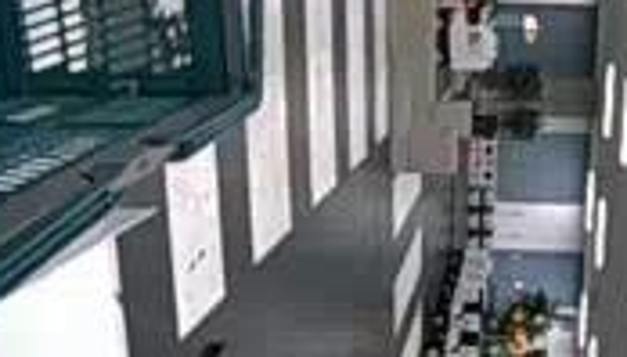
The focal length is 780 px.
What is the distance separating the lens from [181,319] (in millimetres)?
2692

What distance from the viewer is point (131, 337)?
235.6 centimetres

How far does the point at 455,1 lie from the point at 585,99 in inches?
133.81

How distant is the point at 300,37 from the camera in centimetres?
393.8

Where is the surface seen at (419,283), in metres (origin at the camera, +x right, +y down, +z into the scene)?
(1.203, 1.177, 8.714)

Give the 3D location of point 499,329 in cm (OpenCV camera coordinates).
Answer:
(256.4, 210.5, 1052.5)

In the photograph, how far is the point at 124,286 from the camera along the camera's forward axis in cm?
230.4

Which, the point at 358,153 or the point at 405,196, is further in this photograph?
the point at 405,196

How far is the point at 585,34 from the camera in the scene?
11076 mm

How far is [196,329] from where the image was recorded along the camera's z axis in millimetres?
2806

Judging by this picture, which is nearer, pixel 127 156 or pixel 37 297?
pixel 127 156

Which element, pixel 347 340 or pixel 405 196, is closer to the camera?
pixel 347 340

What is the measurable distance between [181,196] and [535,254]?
9.77 m

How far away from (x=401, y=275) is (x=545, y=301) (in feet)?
13.72

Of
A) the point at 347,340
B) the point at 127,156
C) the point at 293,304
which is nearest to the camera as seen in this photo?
the point at 127,156

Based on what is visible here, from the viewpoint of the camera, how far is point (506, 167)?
1171.5 cm

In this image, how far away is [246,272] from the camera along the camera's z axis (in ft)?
10.71

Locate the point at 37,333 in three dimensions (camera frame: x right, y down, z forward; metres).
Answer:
(-0.181, 0.106, 0.573)

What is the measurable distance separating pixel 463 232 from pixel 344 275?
23.228 feet

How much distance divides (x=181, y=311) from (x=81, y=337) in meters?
2.11

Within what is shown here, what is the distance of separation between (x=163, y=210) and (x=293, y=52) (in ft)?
4.89

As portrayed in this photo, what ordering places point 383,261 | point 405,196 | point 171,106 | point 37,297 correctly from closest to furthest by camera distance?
point 171,106
point 37,297
point 383,261
point 405,196

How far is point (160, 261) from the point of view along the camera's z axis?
8.302 feet
